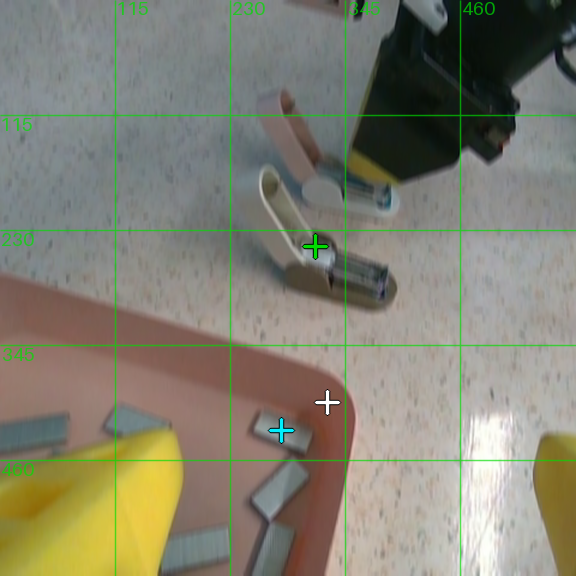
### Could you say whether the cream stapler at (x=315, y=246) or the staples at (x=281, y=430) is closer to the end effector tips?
staples

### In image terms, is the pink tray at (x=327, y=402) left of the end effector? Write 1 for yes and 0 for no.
1

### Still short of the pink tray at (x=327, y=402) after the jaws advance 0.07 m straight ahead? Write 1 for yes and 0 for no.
1

